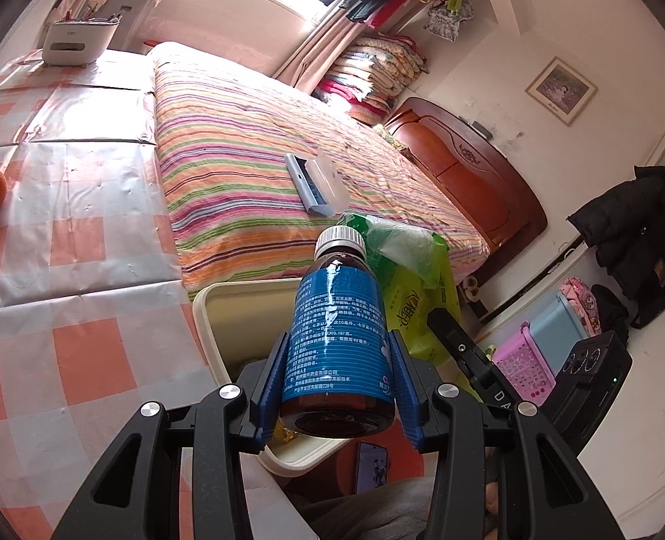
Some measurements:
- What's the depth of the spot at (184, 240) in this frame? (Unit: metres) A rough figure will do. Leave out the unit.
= 0.3
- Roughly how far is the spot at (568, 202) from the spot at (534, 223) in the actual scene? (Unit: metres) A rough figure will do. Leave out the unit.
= 0.4
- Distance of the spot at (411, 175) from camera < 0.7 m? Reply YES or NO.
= NO
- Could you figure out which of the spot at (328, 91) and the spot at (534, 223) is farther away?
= spot at (328, 91)
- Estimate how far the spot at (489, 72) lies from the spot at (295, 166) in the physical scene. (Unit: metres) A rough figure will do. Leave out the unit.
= 2.5
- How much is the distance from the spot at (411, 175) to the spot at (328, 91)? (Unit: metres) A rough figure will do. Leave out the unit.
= 1.5
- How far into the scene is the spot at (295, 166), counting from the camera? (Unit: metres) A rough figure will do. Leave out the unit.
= 0.5
